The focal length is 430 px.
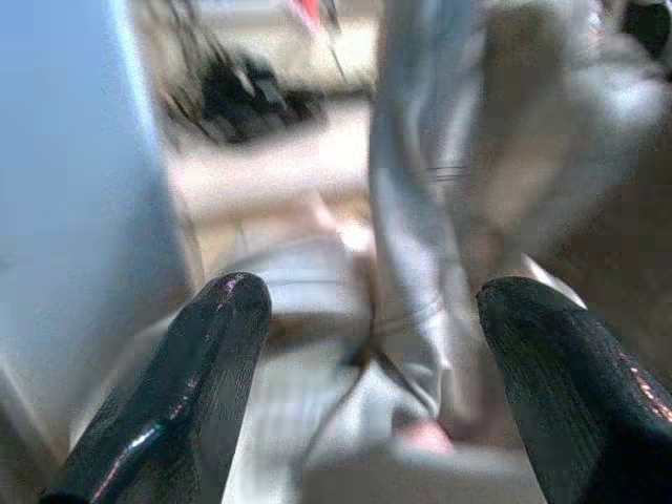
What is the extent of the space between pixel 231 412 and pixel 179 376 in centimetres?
1.9

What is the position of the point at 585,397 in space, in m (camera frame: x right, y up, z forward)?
(0.035, -0.021, 0.061)

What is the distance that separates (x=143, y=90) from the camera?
24.6cm

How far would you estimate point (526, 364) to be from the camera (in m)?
0.08

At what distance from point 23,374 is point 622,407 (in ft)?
1.14

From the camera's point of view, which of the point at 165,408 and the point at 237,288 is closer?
the point at 165,408

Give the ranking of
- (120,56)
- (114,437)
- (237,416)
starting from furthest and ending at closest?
(120,56), (237,416), (114,437)

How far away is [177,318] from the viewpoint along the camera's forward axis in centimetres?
7.7

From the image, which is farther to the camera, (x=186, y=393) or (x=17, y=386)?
(x=17, y=386)

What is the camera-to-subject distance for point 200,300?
0.08 meters

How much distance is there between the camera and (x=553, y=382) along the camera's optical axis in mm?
69

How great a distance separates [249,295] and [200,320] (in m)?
0.02

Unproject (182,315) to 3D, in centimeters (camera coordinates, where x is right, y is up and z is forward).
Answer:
(-2.9, -1.2, 7.8)

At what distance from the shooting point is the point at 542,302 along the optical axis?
0.259 ft

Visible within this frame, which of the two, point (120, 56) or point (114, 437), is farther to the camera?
point (120, 56)

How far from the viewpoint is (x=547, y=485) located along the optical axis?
0.07 metres

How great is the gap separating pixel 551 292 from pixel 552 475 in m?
0.03

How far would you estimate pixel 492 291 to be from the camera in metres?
0.10

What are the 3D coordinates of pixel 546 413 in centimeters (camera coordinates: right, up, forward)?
(3.5, -2.8, 7.2)

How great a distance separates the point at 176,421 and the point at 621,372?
0.207ft

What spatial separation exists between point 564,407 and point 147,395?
6.2cm

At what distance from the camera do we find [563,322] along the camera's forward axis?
0.07 metres

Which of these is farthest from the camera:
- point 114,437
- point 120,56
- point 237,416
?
point 120,56
